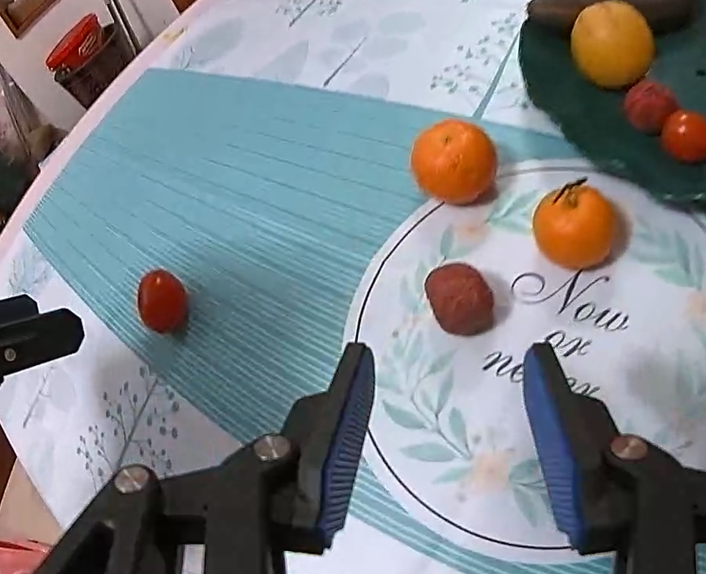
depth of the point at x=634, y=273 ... 0.197 m.
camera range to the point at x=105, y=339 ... 0.298 m.
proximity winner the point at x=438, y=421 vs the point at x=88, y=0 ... The point at x=438, y=421.
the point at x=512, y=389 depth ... 0.197 m.
